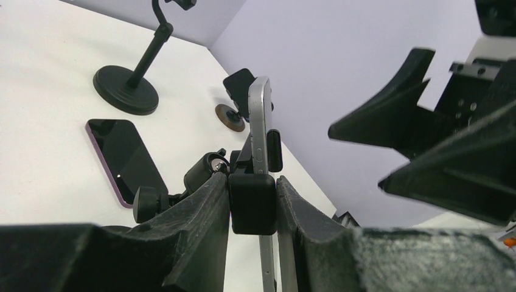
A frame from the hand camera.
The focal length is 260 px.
[request] Someone ordered these by distance from the lens, farthest first: the black phone located at (x=129, y=166), then the silver phone located at (x=260, y=103). Is that wrong or correct?
[reply] correct
[request] If I exchange the positions of the silver phone located at (x=260, y=103) and the black phone located at (x=129, y=166), which way does the black phone located at (x=129, y=166) travel in this photo, left or right?
[reply] right
[request] Sweeping the black phone located at (x=129, y=166) closer to the silver phone located at (x=260, y=103): fingers go on which side of the black phone located at (x=129, y=166), right or left, in the camera view?
[reply] left
